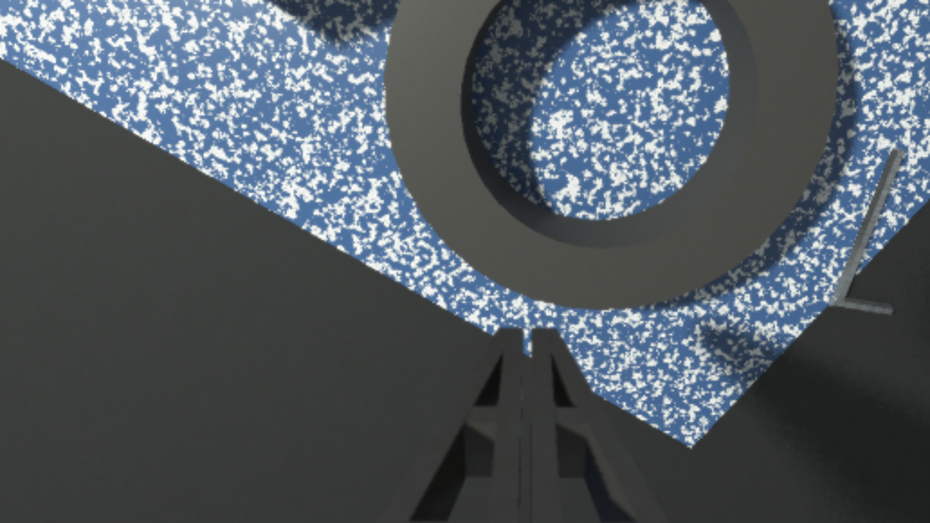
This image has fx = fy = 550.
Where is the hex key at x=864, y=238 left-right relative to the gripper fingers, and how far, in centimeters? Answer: right: 10.6 centimeters
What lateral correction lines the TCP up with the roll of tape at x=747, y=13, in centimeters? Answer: right: 5.3 centimeters
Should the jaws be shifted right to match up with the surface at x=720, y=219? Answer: yep
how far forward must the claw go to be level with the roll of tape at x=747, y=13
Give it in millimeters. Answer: about 52 millimeters
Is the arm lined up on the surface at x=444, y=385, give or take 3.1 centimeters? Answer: nope
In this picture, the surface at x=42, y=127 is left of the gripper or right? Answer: left
